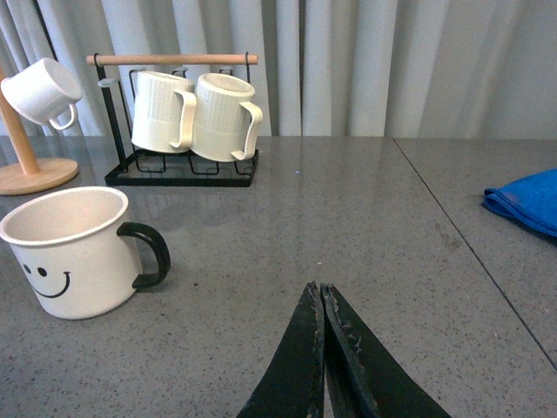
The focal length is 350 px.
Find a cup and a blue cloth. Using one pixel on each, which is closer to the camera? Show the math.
Cup: pixel (70, 237), depth ≈ 25.2 cm
Blue cloth: pixel (526, 200), depth ≈ 42.4 cm
Compare the depths: 25.2 < 42.4
Answer: cup
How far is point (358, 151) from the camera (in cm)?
65.1
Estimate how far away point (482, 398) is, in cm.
23.2
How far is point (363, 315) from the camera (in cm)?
29.7
